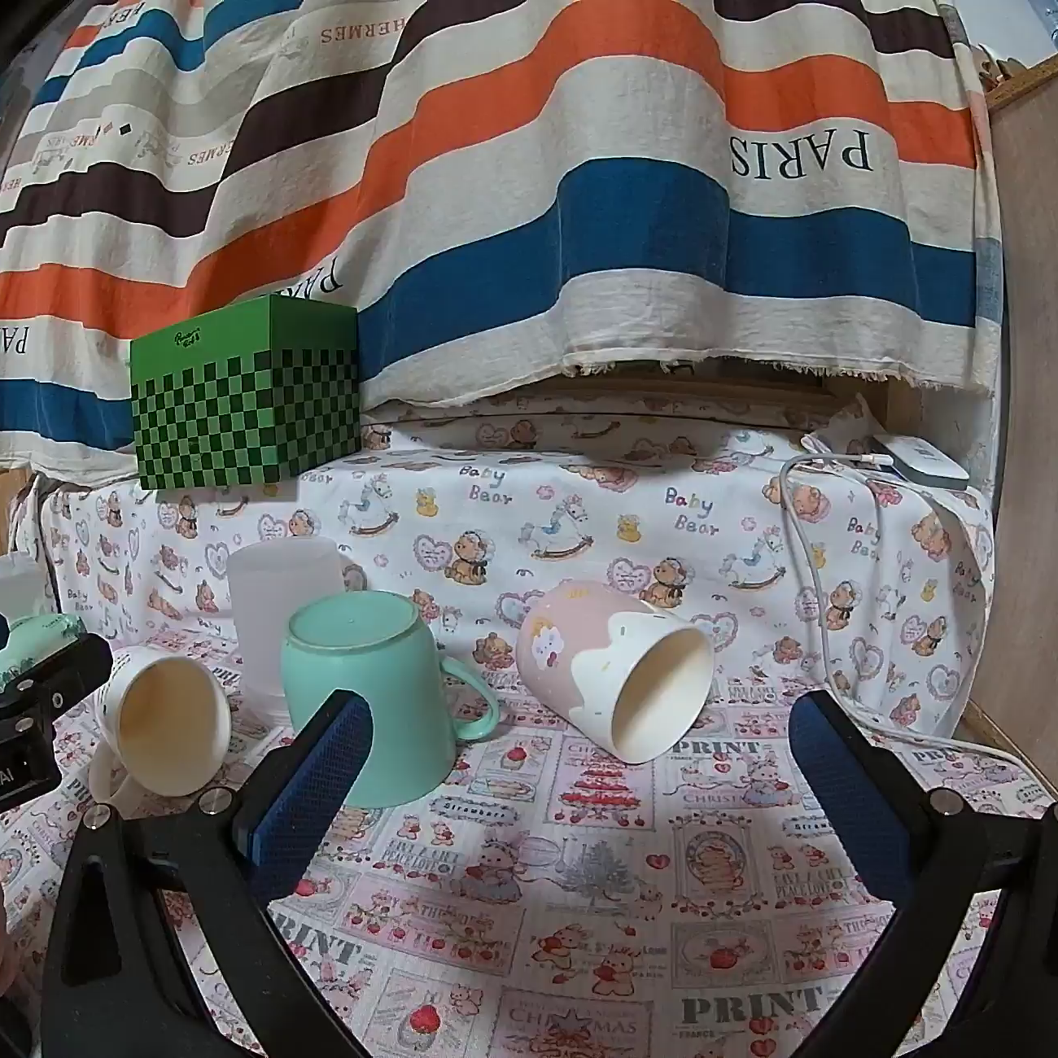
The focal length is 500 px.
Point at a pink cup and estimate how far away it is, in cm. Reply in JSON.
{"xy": [624, 670], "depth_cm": 23.0}
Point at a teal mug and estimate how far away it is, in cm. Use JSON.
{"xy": [371, 644], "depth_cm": 20.6}
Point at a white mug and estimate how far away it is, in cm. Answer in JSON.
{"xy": [168, 688], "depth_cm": 18.9}
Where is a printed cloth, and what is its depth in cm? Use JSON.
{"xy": [530, 189], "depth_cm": 25.8}
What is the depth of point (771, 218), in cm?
28.1
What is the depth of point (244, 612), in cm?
26.0
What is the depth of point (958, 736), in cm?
30.4
